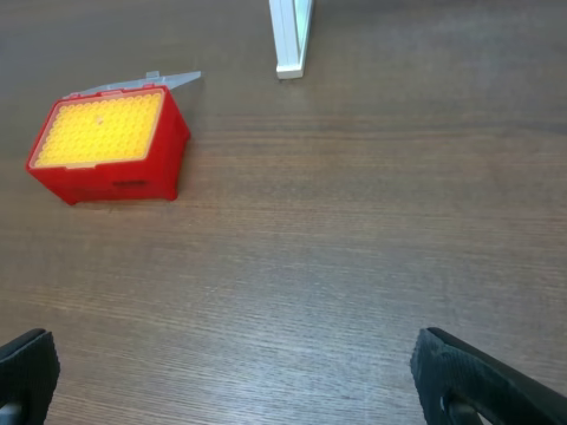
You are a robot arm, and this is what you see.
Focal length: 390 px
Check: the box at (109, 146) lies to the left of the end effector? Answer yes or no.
yes

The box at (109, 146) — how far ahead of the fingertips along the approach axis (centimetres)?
23.6

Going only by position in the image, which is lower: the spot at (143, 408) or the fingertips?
the spot at (143, 408)

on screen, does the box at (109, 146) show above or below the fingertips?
above

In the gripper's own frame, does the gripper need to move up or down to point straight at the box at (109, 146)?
down

